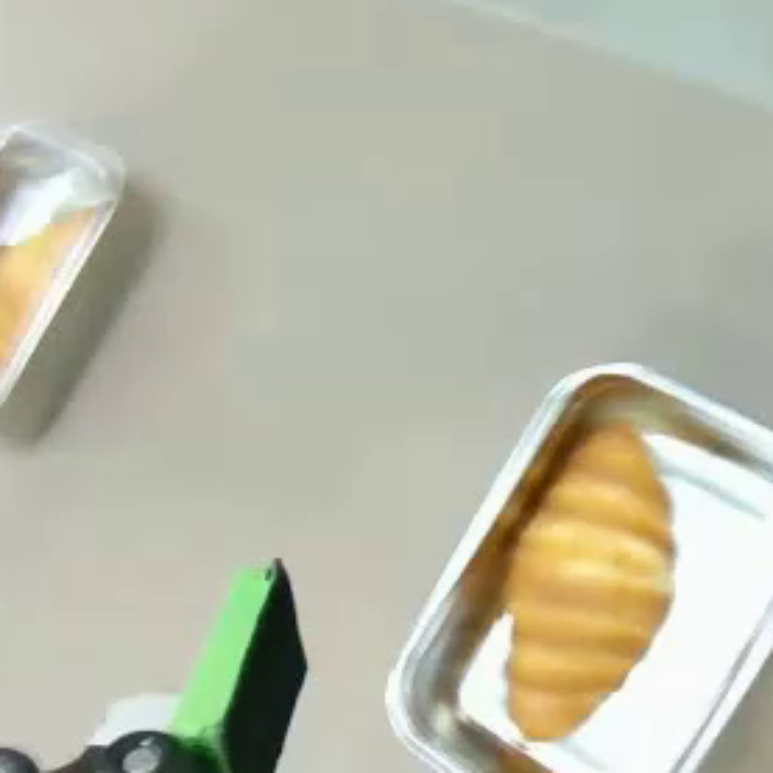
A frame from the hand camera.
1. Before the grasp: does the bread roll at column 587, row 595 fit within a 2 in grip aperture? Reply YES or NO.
NO
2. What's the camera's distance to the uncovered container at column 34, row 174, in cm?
About 60.9 cm
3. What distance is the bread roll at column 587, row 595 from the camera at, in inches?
About 15.6 in
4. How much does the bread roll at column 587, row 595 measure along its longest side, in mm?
About 122 mm
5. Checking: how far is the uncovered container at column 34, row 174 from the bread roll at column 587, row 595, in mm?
About 443 mm
